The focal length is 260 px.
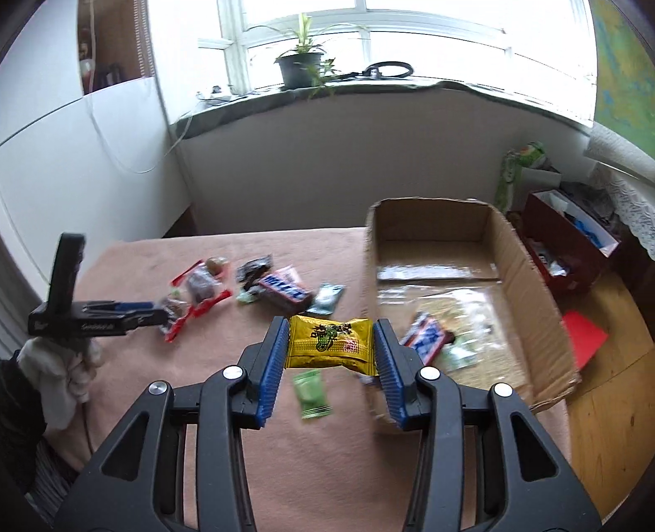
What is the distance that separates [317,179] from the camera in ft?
2.544

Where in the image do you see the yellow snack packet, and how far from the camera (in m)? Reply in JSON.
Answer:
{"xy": [329, 345], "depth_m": 0.111}

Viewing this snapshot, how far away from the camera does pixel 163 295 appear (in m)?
0.319

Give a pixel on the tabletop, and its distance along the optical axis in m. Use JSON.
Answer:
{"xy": [285, 475], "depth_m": 0.150}

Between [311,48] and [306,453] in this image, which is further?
[311,48]

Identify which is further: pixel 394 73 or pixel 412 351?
pixel 394 73

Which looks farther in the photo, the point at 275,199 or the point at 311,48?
the point at 275,199

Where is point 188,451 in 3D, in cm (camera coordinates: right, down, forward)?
(-11.6, 15.7, 14.9)

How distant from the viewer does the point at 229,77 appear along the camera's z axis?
1.088 m

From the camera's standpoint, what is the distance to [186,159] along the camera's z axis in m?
0.742

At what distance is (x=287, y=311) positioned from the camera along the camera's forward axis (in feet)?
0.898

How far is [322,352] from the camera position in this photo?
109mm

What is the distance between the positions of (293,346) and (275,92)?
73.5 cm

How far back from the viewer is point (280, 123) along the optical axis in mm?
655

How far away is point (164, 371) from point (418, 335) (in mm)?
263

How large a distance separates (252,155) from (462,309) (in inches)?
29.39

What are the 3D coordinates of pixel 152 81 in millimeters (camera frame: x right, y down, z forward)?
(-574, -599, 518)

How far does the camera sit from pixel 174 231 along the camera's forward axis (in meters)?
0.879

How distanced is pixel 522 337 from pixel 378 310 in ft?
0.527

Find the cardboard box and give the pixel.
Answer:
(546, 313)
